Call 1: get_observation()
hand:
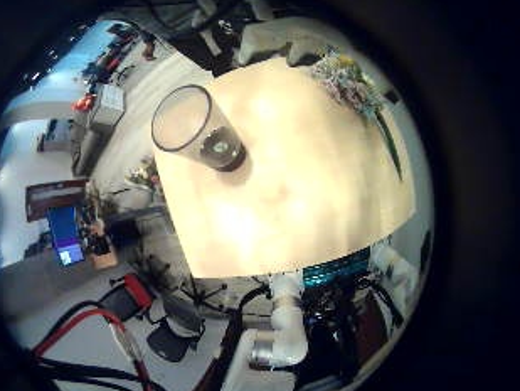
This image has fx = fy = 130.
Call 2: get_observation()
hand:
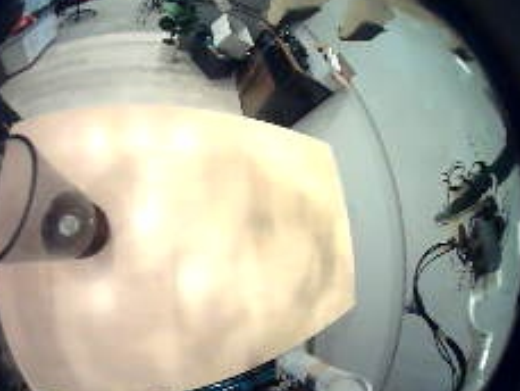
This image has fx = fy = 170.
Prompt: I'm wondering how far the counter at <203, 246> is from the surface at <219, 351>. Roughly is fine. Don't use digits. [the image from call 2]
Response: twenty-seven centimetres

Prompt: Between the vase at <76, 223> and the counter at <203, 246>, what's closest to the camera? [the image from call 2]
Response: the vase

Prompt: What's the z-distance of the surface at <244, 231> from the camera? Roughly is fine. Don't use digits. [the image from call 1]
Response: forty-one centimetres

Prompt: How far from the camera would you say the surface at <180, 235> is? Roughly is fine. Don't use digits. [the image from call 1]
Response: forty-two centimetres

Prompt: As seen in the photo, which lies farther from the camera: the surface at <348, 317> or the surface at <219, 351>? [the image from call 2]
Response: the surface at <348, 317>

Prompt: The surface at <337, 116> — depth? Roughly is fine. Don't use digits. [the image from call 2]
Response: one hundred twenty-five centimetres

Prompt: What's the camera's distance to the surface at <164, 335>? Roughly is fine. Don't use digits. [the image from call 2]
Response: twenty-four centimetres

